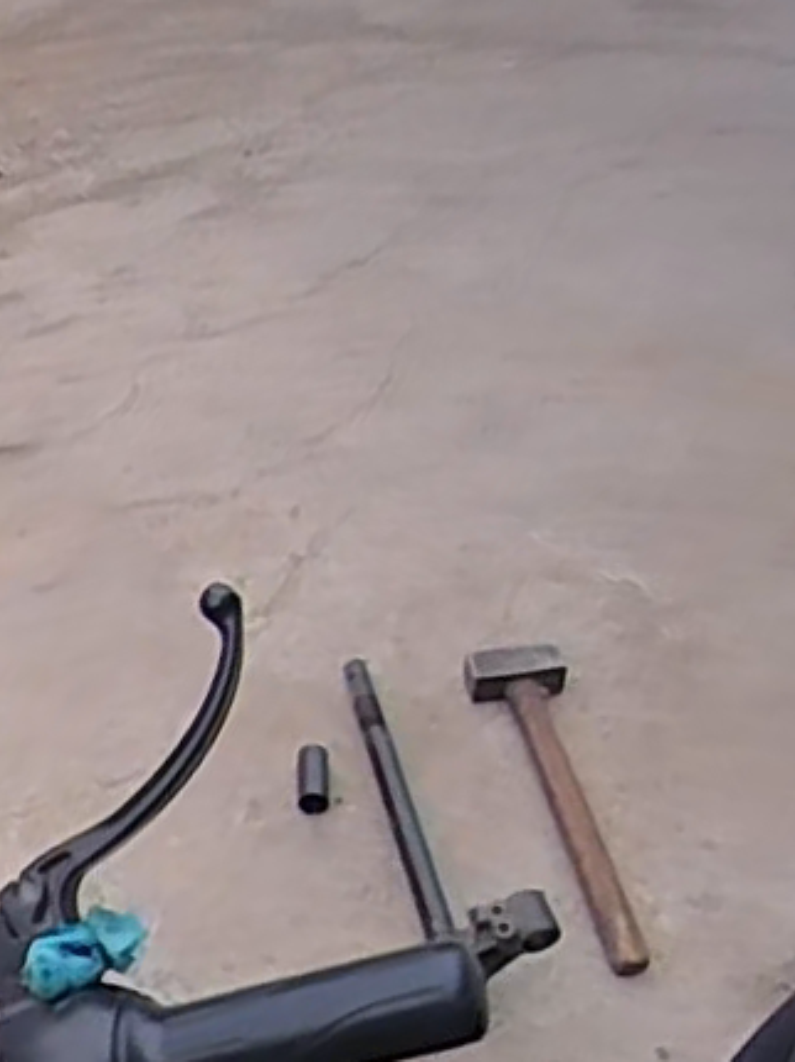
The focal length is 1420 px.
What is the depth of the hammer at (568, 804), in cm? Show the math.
Edges: (485, 648), (649, 964)
Physical size across the view ~ 30.6 cm
Size in the image = sqrt((649 - 485)**2 + (964 - 648)**2) = 356 px
Distance = focal length * physical size / size in the image = 1420 * 30.6 / 356 = 122.1 cm
